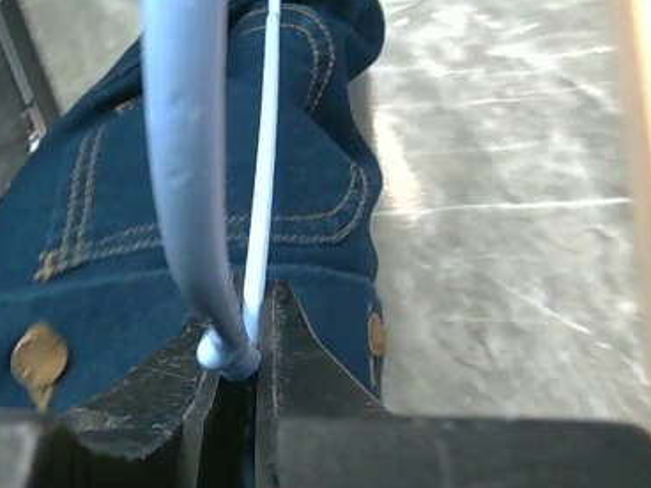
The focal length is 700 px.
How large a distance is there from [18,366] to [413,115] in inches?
13.36

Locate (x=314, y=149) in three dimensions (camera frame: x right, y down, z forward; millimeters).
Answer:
(-5, -36, 261)

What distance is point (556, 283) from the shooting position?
1.514 ft

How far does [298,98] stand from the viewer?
0.877ft

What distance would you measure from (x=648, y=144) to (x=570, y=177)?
5.5cm

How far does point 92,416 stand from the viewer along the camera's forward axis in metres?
0.075

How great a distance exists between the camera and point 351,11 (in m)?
0.301

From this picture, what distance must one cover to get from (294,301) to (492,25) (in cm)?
41.9

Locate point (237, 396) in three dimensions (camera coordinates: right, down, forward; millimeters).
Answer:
(-13, 22, 100)

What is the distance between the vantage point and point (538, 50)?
1.598 ft

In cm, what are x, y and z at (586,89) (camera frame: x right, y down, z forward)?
(17.7, -10.6, 48.0)

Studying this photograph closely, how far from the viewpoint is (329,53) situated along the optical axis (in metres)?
0.280

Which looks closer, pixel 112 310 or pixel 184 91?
pixel 184 91

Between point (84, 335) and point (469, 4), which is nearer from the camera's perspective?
point (84, 335)

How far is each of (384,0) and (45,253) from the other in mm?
353

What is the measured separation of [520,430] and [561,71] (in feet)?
1.612

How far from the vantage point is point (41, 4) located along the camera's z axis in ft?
1.721

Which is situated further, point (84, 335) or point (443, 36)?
point (443, 36)

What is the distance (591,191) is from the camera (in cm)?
46.9

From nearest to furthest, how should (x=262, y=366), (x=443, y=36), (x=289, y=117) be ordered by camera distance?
(x=262, y=366) < (x=289, y=117) < (x=443, y=36)

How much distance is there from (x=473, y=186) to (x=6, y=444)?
1.509 feet

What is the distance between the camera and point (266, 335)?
0.355 ft

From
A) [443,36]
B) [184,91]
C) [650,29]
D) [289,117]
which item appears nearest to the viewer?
[184,91]
